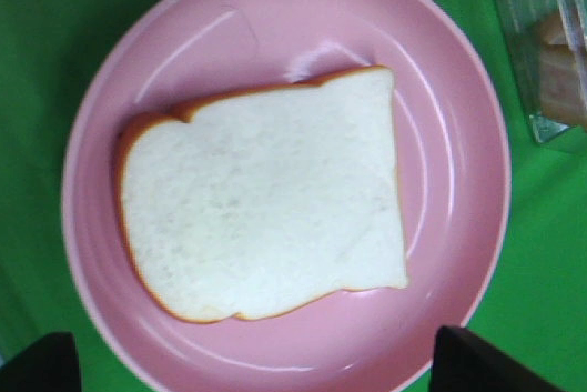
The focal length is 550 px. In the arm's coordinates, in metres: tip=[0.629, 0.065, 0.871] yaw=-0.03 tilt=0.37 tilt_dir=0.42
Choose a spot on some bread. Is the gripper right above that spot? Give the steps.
Bread: at (257, 193)
Where the gripper would land: (156, 246)
Offset right in the picture ≈ 0.042 m
Offset up in the picture ≈ 0.021 m
Picture right, in the arm's axes = (cos(yaw), sin(yaw)) = (cos(-0.03), sin(-0.03)) = (1.000, -0.030)
Picture up, in the arm's axes = (-sin(yaw), cos(yaw)) = (0.030, 1.000)
Move = offset right · picture right + offset up · picture up = 0.042 · (1.000, -0.030) + 0.021 · (0.030, 1.000) = (0.043, 0.020) m
Goal = tip + move = (0.629, 0.065) + (0.043, 0.020) = (0.672, 0.085) m
Distance to move = √(0.043² + 0.020²) = 0.047 m
Lined up (within 0.02 m)? 0.047 ≥ 0.02, so no
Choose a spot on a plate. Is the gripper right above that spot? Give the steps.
Plate: at (314, 365)
Where the gripper would land: (156, 246)
Offset right in the picture ≈ 0.082 m
Offset up in the picture ≈ -0.071 m
Picture right, in the arm's axes = (cos(yaw), sin(yaw)) = (cos(-0.03), sin(-0.03)) = (1.000, -0.030)
Picture up, in the arm's axes = (-sin(yaw), cos(yaw)) = (0.030, 1.000)
Move = offset right · picture right + offset up · picture up = 0.082 · (1.000, -0.030) + (-0.071) · (0.030, 1.000) = (0.080, -0.073) m
Goal = tip + move = (0.629, 0.065) + (0.080, -0.073) = (0.709, -0.008) m
Distance to move = √(0.080² + (-0.073)²) = 0.108 m
Lined up (within 0.02 m)? 0.108 ≥ 0.02, so no
